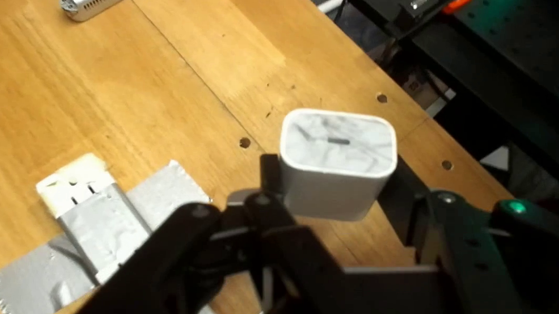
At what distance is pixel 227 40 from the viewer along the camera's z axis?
0.36 m

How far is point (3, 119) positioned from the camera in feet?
1.00

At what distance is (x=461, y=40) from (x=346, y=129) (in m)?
0.29

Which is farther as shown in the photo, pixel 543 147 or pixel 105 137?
pixel 543 147

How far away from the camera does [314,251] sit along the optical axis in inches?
3.51

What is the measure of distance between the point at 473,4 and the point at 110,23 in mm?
347

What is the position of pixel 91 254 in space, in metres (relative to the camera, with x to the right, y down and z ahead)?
(-0.120, 0.063, 0.244)

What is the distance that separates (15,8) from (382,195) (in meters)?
0.37

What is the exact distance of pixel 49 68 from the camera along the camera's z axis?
328 millimetres

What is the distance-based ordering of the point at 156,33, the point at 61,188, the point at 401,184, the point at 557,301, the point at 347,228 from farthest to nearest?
1. the point at 156,33
2. the point at 347,228
3. the point at 61,188
4. the point at 401,184
5. the point at 557,301

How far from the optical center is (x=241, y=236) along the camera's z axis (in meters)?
0.12

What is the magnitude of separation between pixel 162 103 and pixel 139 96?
0.02 metres

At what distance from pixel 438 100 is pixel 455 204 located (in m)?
0.29

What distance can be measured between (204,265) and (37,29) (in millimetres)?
337

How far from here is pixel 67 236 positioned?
252 millimetres

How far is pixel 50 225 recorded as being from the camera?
0.28 m

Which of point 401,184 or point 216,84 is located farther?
point 216,84

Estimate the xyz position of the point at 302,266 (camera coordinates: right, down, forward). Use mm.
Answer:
(5, 24, 83)

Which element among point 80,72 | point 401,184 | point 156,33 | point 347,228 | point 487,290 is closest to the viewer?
point 487,290

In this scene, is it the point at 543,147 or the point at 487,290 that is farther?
the point at 543,147

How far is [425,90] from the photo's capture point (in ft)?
1.30

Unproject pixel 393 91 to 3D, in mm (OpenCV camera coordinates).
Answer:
(105, -61, 362)

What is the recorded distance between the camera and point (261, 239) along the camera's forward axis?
4.17 inches
